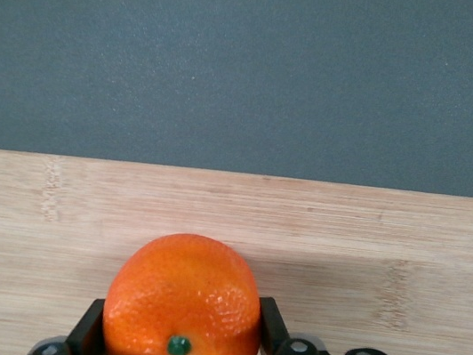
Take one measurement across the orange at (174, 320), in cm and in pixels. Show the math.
True size ≈ 6.0 cm
Endpoints: (103, 320), (259, 320)
Size in the image = 259 - 103 = 156 px
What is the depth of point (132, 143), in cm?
19.2
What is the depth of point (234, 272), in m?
0.14
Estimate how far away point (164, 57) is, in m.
0.19
